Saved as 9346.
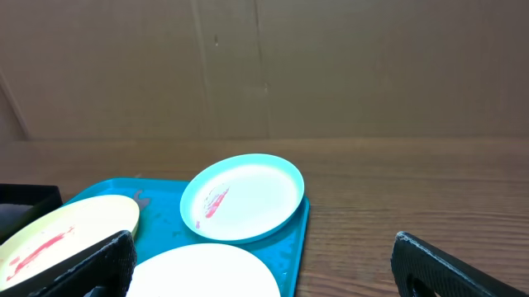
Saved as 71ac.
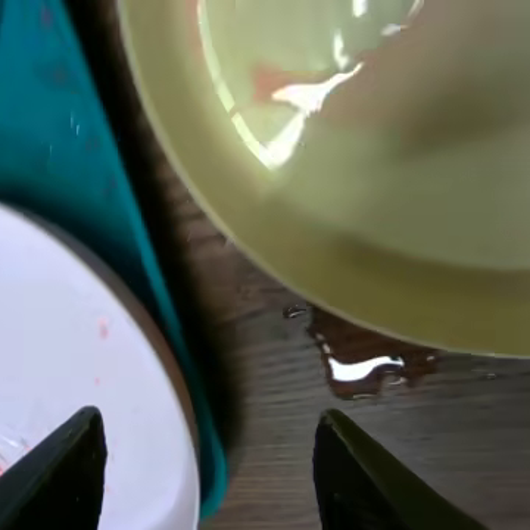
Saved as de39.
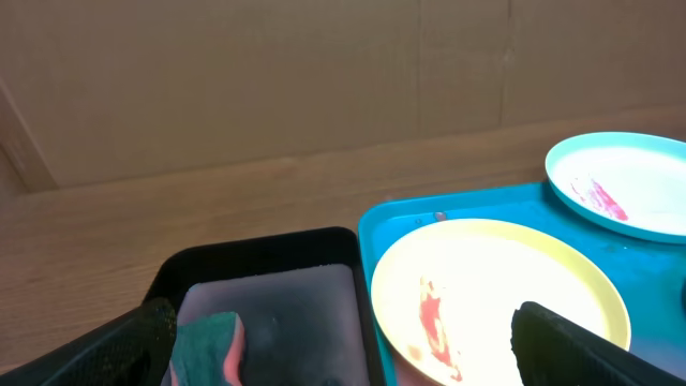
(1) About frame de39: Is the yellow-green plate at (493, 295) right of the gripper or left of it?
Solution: That's right.
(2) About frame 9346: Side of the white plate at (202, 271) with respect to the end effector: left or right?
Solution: I'd say left.
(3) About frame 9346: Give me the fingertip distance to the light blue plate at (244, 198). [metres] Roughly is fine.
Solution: Something like 0.33 m.
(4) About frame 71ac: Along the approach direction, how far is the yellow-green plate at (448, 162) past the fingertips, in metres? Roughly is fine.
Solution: 0.06 m from the fingertips.
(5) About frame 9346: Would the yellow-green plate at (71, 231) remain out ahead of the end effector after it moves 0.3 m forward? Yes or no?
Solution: No.
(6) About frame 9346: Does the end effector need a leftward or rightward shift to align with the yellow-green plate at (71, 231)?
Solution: The answer is left.
